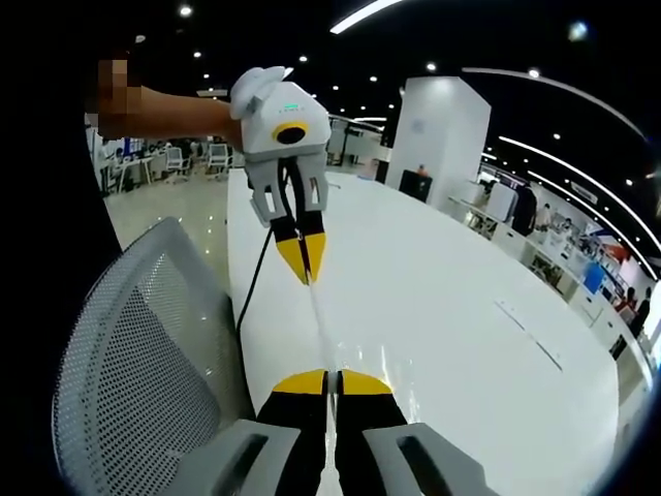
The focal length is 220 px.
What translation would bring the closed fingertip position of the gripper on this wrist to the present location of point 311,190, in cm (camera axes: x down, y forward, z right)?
(-12.8, 7.5, -3.0)

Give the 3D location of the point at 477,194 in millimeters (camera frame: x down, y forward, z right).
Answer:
(-827, 2030, 1712)

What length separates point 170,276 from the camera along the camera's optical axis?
21.5 centimetres

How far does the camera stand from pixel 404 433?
5.3 cm

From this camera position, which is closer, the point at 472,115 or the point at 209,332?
the point at 209,332

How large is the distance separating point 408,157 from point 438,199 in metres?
0.738

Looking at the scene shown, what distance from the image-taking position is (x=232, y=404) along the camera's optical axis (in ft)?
0.614

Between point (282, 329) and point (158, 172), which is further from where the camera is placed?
point (158, 172)

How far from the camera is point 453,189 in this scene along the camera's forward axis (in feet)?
7.674

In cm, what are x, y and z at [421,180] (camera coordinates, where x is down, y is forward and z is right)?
(-103.9, 235.1, 110.9)

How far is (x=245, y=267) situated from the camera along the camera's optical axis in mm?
401

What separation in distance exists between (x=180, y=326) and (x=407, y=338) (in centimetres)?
31.6

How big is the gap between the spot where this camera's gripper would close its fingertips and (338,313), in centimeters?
21.4

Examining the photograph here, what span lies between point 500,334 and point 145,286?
595mm

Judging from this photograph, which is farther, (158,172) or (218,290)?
(158,172)

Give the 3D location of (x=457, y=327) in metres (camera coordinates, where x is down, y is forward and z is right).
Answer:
(0.116, 0.352, 0.238)

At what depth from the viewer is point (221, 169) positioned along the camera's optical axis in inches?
163.09

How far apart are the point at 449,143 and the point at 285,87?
2745mm

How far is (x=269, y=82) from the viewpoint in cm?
12.3

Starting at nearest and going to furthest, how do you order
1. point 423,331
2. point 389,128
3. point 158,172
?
point 423,331 < point 389,128 < point 158,172

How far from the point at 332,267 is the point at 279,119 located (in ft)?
1.140

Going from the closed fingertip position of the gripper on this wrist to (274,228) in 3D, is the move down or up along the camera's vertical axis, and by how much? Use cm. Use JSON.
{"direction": "up", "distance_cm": 8.9}

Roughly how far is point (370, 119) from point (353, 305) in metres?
5.752

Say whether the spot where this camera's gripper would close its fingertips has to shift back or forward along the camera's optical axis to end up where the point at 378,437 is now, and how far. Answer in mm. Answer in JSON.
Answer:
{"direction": "back", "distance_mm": 75}

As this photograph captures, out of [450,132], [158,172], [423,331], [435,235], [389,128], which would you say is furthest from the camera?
[158,172]

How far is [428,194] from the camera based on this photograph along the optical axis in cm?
241.9

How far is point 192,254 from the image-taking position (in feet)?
0.882
